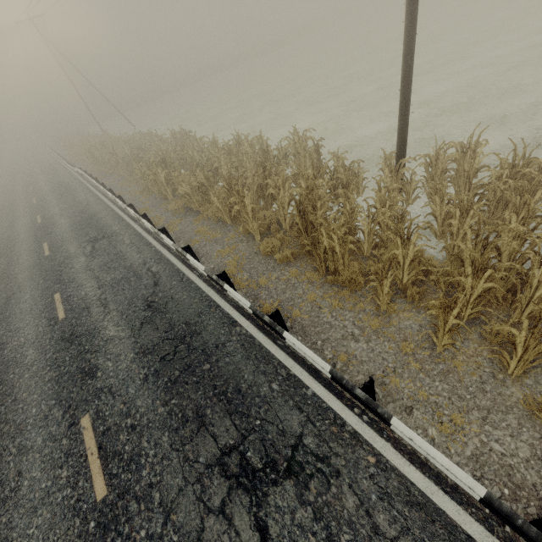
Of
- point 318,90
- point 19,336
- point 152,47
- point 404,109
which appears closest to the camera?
point 404,109

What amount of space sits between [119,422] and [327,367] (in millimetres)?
4219

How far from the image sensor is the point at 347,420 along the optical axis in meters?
4.23

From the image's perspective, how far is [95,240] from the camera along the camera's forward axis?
11992 mm

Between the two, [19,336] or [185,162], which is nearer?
[19,336]

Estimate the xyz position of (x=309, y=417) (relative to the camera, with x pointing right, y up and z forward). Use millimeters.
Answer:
(626, -2373, 4402)

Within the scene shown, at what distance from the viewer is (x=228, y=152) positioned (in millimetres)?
13273

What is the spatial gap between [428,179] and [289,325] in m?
5.79

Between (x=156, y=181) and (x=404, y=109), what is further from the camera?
(x=156, y=181)

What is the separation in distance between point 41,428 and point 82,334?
7.87ft

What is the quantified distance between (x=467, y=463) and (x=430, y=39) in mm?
32952

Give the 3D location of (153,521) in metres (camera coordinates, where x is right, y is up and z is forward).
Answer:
(-1.71, -3.64, 3.94)

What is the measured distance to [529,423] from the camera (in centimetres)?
371

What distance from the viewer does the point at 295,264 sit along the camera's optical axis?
24.2 ft

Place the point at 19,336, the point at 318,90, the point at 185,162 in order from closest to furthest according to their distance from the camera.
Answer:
the point at 19,336
the point at 185,162
the point at 318,90

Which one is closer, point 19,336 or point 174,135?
point 19,336

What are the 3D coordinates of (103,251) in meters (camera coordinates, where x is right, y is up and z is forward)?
(-6.72, 0.77, 10.89)

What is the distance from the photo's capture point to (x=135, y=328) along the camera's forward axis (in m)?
7.07

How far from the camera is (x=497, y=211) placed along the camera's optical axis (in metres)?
6.17

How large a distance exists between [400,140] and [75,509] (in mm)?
10688
